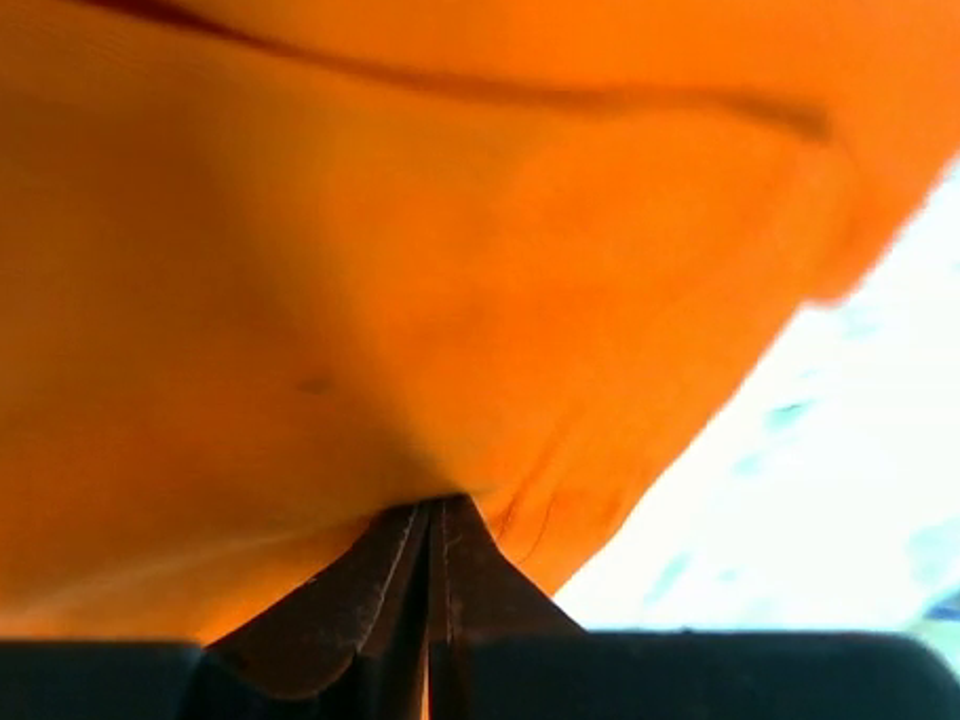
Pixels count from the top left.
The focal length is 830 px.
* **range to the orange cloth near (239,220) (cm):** 9.8
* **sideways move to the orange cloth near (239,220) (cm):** 2.1 left
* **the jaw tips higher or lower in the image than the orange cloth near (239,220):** lower
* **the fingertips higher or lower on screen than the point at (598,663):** higher
